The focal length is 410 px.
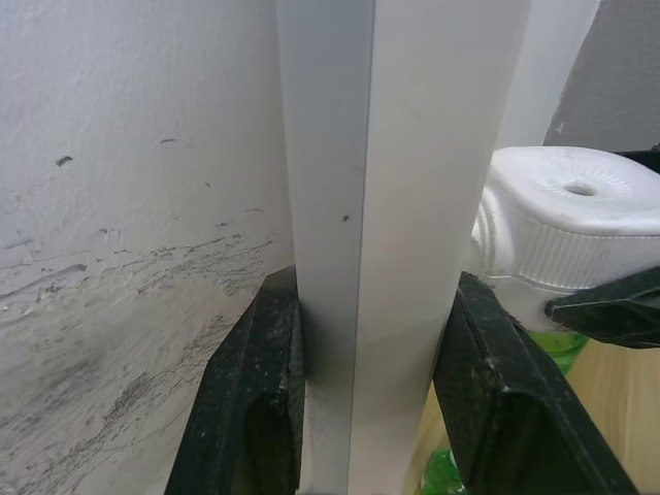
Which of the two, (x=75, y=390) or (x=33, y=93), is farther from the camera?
(x=75, y=390)

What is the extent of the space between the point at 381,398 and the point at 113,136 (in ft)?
0.238

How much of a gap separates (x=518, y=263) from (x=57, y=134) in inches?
4.07

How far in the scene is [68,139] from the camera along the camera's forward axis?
0.071m

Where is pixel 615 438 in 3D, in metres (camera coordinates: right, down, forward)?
(0.249, 0.167, 0.350)

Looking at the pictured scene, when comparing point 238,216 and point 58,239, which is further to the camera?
point 238,216

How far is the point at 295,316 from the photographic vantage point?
0.239ft

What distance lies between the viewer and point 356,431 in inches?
3.54

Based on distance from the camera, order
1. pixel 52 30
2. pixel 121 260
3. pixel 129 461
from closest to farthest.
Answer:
pixel 52 30 → pixel 121 260 → pixel 129 461

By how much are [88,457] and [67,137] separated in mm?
93

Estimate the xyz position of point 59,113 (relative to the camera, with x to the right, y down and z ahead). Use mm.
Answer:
(-45, -22, 68)

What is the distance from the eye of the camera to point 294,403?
6.6cm

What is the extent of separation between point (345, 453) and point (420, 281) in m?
0.054

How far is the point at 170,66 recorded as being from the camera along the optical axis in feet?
0.262

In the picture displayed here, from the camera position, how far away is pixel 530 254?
0.334ft

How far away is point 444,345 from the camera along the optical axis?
3.01 inches

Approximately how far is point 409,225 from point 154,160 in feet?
0.185

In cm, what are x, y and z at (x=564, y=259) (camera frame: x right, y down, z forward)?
(5.8, 0.3, 9.9)

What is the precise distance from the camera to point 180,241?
10.0cm

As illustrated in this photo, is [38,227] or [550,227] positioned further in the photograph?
[550,227]

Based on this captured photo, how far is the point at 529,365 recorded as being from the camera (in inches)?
2.42

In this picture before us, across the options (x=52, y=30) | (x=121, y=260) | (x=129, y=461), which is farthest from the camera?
(x=129, y=461)

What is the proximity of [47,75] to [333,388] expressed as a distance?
0.243 feet
